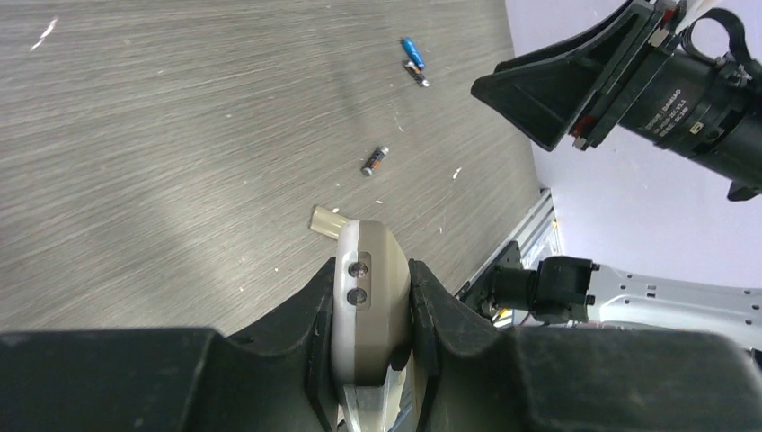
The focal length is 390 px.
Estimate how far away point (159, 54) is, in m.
0.269
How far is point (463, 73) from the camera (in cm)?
57.1
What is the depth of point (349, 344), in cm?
9.4
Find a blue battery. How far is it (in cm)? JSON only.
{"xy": [405, 40], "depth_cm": 46.1}
